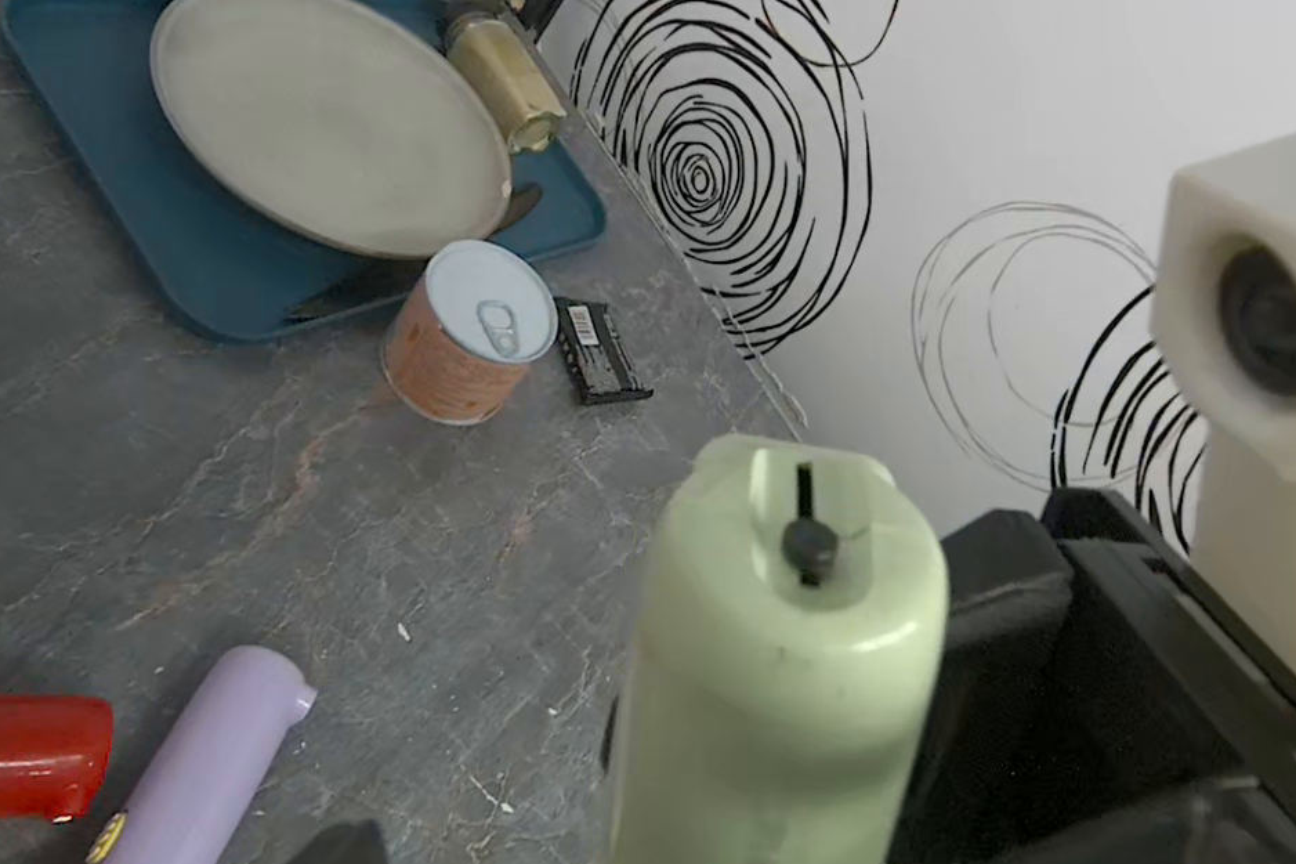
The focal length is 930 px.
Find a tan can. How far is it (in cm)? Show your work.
Position in the image: (474, 324)
Endpoints: (413, 288), (519, 379)
Size in the image = sqrt((519 - 413)^2 + (379 - 288)^2) = 140 px
Physical size: about 6.9 cm
Distance from the camera = focal length * physical size / size in the image = 930 * 6.9 / 140 = 45.8 cm
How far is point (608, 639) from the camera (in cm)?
50.7
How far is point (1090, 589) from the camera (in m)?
0.156
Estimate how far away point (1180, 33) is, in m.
0.568
